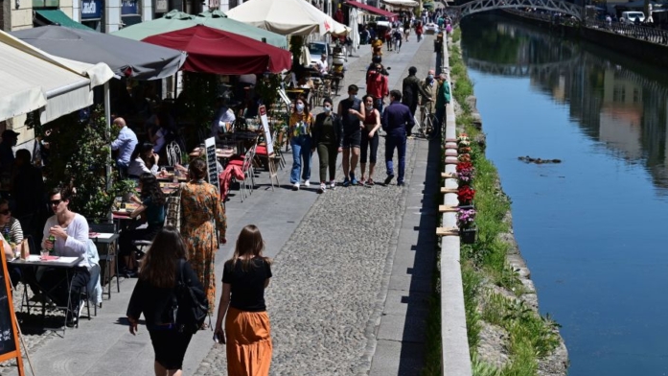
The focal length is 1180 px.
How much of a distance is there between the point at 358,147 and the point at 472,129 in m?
7.29

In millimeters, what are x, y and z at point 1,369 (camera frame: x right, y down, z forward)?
(-2414, 1319, 8501)

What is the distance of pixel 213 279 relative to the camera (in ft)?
32.4

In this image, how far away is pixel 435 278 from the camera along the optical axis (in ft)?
38.8

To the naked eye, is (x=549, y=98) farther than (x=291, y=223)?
Yes

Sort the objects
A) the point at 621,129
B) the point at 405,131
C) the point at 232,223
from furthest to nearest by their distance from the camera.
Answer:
the point at 621,129
the point at 405,131
the point at 232,223

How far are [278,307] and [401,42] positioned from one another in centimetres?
5239

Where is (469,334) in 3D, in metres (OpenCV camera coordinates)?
(1.11, 1.20, 9.64)

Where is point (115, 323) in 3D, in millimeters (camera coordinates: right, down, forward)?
(-1857, 1152, 9961)

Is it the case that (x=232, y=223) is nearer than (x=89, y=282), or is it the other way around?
(x=89, y=282)

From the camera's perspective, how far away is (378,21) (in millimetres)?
76450

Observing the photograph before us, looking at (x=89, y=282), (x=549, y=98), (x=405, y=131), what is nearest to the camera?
(x=89, y=282)

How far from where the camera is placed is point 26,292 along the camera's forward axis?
32.5 ft

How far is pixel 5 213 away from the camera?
9.74 m

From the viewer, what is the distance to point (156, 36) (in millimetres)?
16560

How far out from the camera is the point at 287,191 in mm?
17493

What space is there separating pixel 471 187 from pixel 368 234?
139 cm

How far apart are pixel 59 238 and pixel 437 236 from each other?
18.5 feet

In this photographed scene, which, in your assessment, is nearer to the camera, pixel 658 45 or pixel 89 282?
pixel 89 282

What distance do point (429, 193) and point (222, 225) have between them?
8.50 metres

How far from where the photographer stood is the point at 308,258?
1309cm

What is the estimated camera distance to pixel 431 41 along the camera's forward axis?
75043 mm

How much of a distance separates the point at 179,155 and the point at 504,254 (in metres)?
5.29
